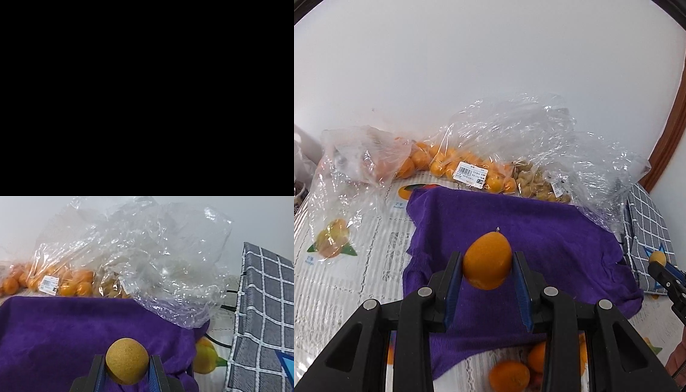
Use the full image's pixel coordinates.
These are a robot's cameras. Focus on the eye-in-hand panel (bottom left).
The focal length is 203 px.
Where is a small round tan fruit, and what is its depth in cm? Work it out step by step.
Location: (127, 360)
Edge pixels: (114, 381), (138, 342)
Apparent size = sqrt((138 - 114)^2 + (381 - 342)^2) = 46 px
Real size ≈ 2.6 cm
Distance = focal length * real size / apparent size = 203 * 2.6 / 46 = 11.5 cm
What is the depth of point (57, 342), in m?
0.30
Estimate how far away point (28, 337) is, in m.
0.31
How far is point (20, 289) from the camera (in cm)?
45.5
